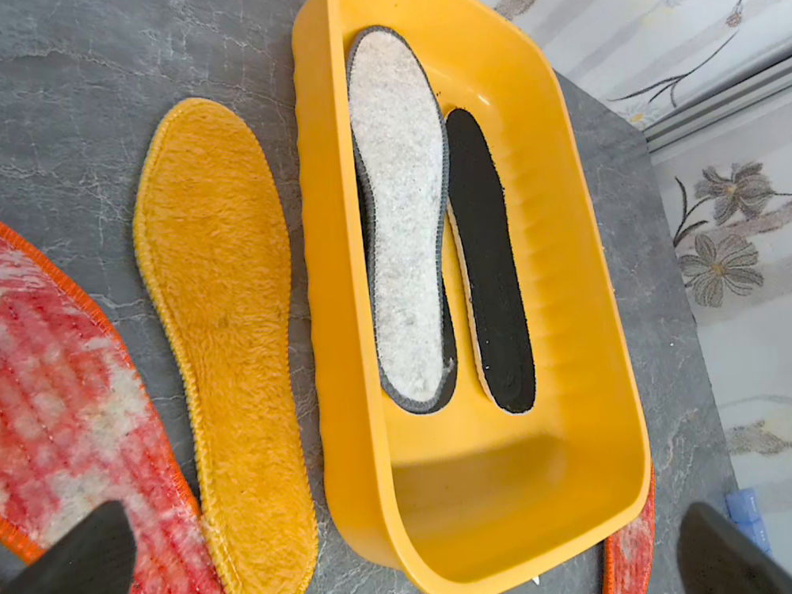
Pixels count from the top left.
1. Would nudging the black insole at pixel (x=479, y=213) a little to the left in the camera's view make the gap between the black insole at pixel (x=479, y=213) and the gripper smaller or larger?
smaller
2. Scrolling through this picture from its upper end, which of the red speckled insole at pixel (x=632, y=543) or the black insole at pixel (x=479, y=213) do you come across first?
the black insole
3. With y measured upward from the image's bottom edge, is the y of the red speckled insole at pixel (x=632, y=543) less than the y of the black insole at pixel (x=479, y=213)?
yes
4. If the black insole at pixel (x=479, y=213) shifted slightly right in the frame, would the horizontal distance between the black insole at pixel (x=479, y=213) and the red speckled insole at pixel (x=632, y=543) shrink?
yes
